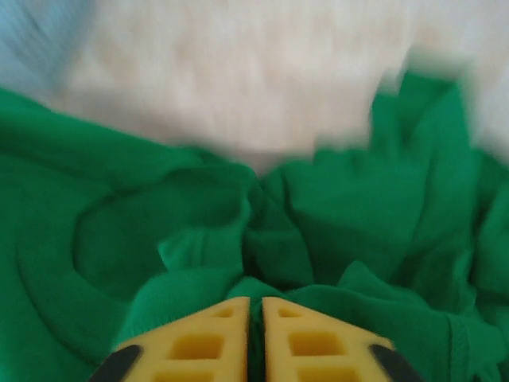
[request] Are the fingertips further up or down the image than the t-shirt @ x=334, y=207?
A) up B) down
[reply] B) down
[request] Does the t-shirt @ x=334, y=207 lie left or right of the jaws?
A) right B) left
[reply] A) right
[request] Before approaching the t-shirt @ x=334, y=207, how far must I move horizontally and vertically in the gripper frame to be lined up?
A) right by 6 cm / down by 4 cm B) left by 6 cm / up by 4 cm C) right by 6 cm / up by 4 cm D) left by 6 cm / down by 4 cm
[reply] A) right by 6 cm / down by 4 cm
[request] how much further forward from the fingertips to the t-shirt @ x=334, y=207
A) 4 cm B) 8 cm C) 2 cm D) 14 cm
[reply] D) 14 cm
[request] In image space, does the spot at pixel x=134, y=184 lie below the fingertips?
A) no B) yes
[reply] A) no
